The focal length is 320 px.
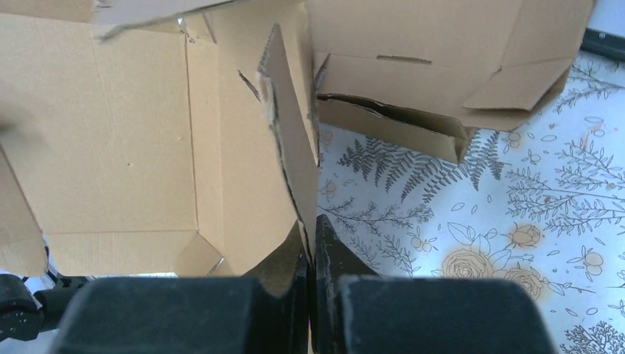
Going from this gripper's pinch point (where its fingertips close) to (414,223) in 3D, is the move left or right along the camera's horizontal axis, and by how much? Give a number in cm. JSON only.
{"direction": "right", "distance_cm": 9.4}

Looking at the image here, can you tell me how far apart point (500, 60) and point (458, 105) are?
0.051 metres

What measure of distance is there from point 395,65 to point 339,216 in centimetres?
16.8

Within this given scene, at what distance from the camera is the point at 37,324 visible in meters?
0.451

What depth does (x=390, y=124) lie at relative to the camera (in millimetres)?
272

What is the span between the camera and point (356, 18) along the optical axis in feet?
1.187

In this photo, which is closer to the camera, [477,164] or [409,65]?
[477,164]

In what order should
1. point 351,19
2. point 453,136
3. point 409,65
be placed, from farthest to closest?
point 351,19, point 409,65, point 453,136

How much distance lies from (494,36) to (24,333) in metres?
0.684

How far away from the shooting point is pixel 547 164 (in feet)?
0.846

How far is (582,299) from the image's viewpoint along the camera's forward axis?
234mm

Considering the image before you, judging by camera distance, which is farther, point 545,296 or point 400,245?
point 400,245

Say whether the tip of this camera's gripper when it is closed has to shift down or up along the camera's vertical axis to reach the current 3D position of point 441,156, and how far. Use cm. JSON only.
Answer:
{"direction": "up", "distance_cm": 4.0}

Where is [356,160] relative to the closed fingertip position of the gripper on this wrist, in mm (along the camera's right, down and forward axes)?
(44, -40, 191)

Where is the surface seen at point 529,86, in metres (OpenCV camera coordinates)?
(0.156, -0.068, 0.230)

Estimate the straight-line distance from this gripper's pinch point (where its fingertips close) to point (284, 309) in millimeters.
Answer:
105

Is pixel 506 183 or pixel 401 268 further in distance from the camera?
pixel 401 268

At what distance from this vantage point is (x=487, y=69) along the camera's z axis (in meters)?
0.284

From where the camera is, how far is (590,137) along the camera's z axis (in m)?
0.247

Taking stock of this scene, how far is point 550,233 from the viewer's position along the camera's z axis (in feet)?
0.818

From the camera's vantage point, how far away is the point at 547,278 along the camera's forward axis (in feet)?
0.807

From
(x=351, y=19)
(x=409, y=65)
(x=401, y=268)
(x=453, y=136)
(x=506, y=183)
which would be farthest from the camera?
(x=351, y=19)

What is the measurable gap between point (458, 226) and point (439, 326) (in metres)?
0.279

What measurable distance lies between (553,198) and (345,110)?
7.39 inches

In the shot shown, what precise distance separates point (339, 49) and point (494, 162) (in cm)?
20.9

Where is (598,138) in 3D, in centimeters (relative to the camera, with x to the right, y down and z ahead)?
(21.9, -3.3, 24.5)

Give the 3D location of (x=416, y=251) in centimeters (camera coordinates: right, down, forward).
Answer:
(9.4, 6.6, 29.7)
